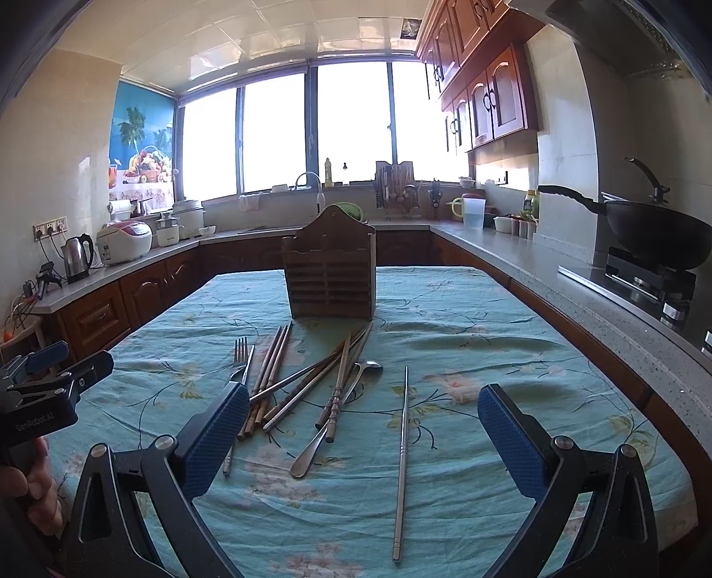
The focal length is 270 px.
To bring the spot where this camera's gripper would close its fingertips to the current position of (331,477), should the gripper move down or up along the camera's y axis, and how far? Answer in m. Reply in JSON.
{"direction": "down", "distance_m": 0.095}

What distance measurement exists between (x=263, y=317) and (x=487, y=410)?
0.435m

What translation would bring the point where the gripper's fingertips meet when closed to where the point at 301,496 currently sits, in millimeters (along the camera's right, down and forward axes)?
(-44, 102, 31)

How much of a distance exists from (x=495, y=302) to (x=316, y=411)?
40.3 centimetres

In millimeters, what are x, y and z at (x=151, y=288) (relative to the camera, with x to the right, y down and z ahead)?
(-1055, -81, 1078)

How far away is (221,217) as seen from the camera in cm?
195.8

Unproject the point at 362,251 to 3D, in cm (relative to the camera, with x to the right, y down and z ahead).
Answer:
(0.2, -8.0, 40.7)

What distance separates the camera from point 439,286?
592 millimetres

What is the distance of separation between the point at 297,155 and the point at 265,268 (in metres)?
1.092

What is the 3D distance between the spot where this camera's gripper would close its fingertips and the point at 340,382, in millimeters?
157

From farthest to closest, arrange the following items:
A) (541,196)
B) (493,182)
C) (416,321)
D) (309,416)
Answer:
(493,182) > (541,196) > (416,321) > (309,416)

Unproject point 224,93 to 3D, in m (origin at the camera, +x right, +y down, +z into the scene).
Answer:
(-1.255, -1.929, 1.699)

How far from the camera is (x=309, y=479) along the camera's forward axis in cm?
17.7

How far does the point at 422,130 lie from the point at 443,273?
5.882 ft

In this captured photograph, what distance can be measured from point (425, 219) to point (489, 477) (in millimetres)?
1682

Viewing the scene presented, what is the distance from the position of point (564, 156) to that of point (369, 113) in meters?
1.711

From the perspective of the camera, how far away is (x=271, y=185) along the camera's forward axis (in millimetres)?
2057

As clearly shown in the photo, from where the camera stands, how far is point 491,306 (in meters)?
0.473

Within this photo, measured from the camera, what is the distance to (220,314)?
484 millimetres

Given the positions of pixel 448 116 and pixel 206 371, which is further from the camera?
pixel 448 116

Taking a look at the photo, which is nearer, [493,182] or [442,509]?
[442,509]

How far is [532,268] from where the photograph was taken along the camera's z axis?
532mm

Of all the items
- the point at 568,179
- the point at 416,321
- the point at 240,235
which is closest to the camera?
the point at 416,321

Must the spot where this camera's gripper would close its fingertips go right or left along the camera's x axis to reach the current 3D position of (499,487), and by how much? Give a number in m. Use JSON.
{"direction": "right", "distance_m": 0.101}

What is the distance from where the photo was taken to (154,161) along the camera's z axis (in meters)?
1.589

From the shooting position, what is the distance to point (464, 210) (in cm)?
126.3

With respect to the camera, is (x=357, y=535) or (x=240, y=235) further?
(x=240, y=235)
